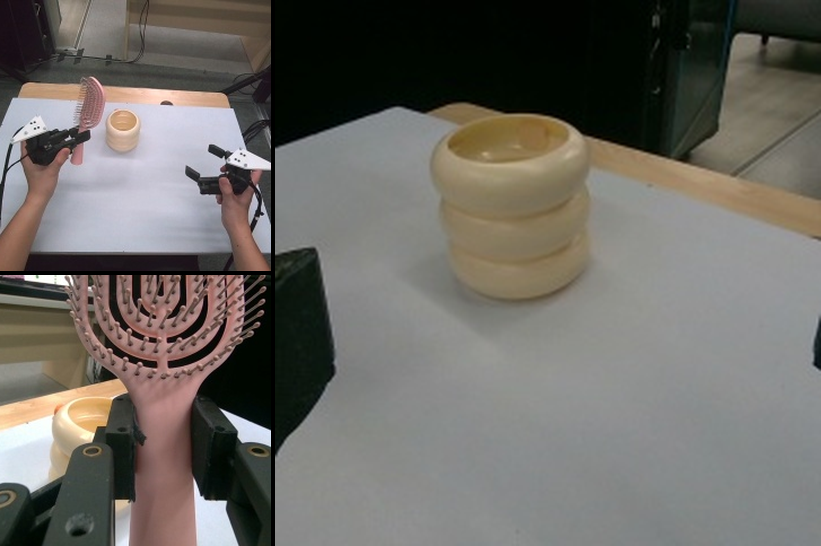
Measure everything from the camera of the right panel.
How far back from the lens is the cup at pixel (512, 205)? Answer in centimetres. 28.7 centimetres or so.
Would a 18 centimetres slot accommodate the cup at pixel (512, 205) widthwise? yes
